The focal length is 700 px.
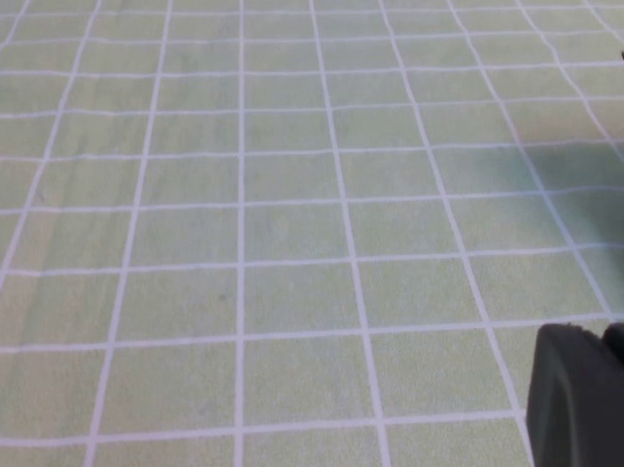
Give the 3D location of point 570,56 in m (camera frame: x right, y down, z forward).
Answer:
(0.160, -0.111, 0.436)

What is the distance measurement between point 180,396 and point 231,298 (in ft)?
0.159

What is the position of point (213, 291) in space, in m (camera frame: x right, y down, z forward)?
(-0.040, 0.024, 0.287)

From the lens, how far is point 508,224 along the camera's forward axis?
319mm

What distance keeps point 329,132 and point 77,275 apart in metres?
0.150

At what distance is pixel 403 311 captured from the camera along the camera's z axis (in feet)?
0.920

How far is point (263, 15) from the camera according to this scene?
468mm

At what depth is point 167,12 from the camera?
1.534ft

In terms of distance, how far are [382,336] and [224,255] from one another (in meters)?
0.078

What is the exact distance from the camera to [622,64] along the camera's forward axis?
1.406 feet

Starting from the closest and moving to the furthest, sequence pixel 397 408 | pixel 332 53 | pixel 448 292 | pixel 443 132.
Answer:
pixel 397 408
pixel 448 292
pixel 443 132
pixel 332 53

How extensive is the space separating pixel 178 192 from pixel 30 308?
86 mm

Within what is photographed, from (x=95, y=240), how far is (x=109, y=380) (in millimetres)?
76

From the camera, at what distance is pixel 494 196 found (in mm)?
334

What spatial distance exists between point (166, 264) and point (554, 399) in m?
0.222

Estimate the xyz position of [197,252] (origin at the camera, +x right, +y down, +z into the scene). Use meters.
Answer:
(-0.049, 0.008, 0.304)

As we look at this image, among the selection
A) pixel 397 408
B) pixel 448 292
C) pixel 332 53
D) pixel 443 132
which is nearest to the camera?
pixel 397 408

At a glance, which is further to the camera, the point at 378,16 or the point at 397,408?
the point at 378,16

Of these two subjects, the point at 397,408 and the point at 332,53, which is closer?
the point at 397,408

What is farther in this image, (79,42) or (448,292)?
(79,42)

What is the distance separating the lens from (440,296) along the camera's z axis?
286 millimetres

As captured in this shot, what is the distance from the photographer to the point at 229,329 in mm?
273

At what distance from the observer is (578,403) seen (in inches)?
3.38
